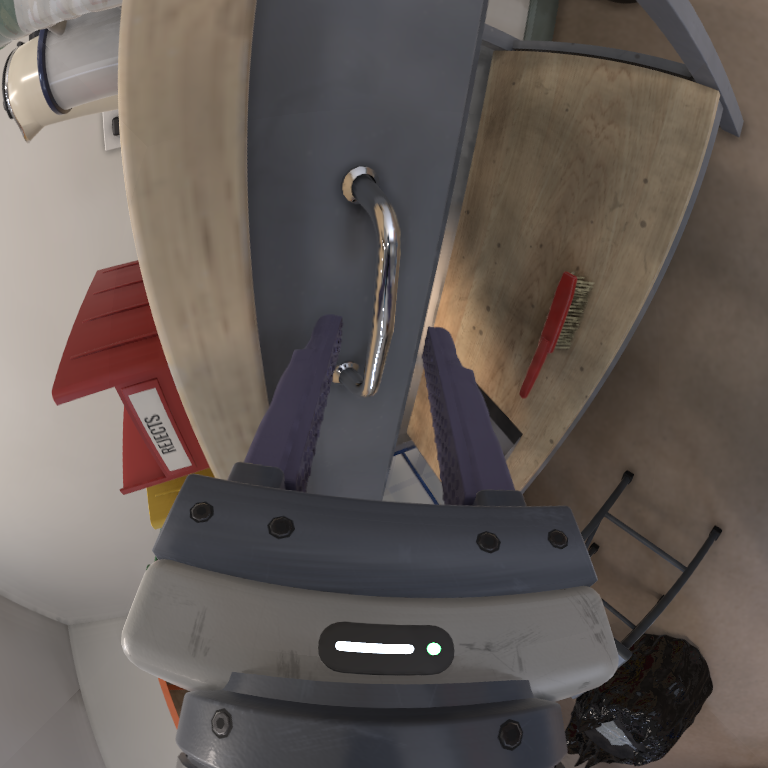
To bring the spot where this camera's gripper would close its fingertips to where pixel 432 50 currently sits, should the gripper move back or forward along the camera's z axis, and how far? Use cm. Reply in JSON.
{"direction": "back", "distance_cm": 5.0}

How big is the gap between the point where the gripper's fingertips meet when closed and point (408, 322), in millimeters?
80

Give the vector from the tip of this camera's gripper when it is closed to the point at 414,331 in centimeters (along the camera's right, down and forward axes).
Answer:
(2.2, -1.5, 8.4)

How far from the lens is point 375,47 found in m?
0.108

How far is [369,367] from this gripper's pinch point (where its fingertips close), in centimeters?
2.9

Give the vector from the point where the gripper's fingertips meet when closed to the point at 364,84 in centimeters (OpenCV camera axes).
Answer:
(-0.9, -11.5, -4.7)

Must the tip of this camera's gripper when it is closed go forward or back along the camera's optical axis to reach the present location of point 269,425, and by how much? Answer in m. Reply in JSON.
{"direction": "back", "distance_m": 0.076}

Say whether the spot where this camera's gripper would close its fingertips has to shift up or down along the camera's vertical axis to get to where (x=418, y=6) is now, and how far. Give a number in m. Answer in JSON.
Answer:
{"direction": "up", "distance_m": 0.156}

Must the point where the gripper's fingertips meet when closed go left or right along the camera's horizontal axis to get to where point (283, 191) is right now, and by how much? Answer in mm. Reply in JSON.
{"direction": "left", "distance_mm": 47}

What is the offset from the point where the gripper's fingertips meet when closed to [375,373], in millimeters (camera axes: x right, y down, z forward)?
(-4, 17, 26)

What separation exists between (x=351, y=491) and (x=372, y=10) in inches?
15.84

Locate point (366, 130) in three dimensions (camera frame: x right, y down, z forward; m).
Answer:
(-0.008, -0.122, 0.138)

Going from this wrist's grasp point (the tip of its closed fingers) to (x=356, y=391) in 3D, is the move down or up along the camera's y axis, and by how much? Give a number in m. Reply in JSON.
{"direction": "down", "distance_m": 0.027}

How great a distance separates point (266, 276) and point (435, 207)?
0.105 metres

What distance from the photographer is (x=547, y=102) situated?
476 mm

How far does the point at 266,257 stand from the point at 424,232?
9.4 cm

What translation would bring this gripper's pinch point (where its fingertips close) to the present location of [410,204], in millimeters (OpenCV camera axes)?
(15, -78, 12)

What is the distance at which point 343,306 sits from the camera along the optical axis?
206 mm

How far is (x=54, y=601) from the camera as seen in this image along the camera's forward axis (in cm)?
109.3

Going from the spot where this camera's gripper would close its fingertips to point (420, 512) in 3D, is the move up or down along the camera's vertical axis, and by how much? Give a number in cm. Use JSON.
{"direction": "down", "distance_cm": 4.7}
